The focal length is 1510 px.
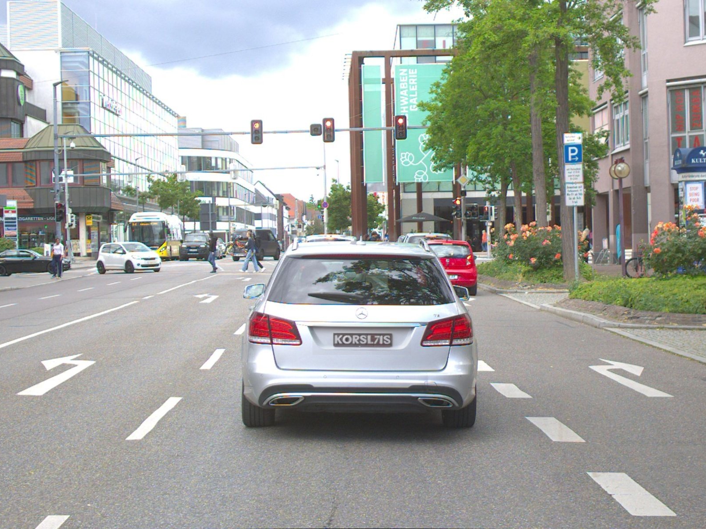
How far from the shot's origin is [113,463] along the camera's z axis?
10.1m

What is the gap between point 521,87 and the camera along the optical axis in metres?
52.7

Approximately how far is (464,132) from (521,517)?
45951 millimetres

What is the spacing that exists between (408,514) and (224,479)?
1742 millimetres

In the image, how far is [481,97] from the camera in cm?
5226

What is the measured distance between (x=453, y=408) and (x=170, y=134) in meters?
54.8

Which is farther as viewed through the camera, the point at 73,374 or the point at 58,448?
the point at 73,374

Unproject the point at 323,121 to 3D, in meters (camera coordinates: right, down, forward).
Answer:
(-1.24, -5.98, 63.73)

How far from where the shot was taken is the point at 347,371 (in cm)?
1077

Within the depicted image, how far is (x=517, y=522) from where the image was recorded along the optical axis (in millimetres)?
8104

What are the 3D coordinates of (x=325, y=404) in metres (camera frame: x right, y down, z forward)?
(-0.20, 0.99, 10.74)

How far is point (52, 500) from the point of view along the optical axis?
8791 millimetres

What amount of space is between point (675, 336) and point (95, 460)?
48.2ft

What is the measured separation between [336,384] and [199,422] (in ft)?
7.05

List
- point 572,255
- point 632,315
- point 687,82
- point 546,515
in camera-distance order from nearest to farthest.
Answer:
point 546,515
point 632,315
point 572,255
point 687,82

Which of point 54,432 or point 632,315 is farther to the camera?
point 632,315

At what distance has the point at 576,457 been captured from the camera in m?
10.5

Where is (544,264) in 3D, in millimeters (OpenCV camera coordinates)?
(5571, 9, 44049)

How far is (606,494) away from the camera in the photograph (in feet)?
29.5

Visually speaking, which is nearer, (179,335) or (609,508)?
(609,508)

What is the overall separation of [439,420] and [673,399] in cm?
418

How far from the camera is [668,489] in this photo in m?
9.19

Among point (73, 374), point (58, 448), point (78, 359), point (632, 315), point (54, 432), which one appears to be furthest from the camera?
point (632, 315)
